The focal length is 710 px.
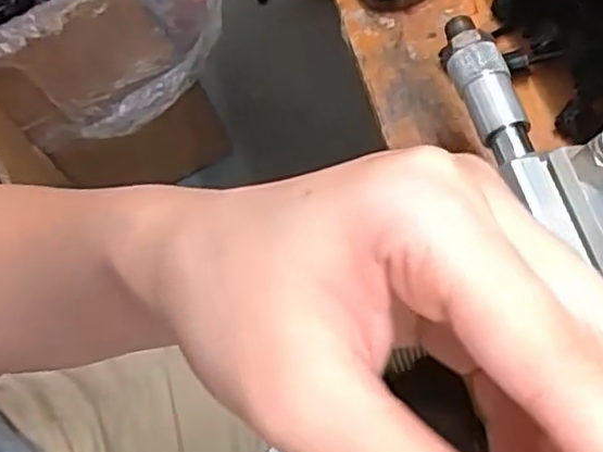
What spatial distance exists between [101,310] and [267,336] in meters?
0.101

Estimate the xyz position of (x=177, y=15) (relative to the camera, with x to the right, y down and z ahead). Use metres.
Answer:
(-0.151, -0.262, 0.865)

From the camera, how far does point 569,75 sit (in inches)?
13.83

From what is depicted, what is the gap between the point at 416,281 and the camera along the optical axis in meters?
0.130

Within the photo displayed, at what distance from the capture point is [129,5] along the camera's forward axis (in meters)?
0.825

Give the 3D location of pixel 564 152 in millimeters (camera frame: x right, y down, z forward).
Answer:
(95, -27, 246)

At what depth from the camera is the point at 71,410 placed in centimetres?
46.1

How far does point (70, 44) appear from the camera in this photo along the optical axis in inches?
31.64

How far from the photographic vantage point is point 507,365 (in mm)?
121

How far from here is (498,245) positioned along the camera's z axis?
0.127 metres

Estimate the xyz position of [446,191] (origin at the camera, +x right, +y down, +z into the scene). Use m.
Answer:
(0.027, -0.007, 0.130)

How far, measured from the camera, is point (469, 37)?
293mm

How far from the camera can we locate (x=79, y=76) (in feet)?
2.806
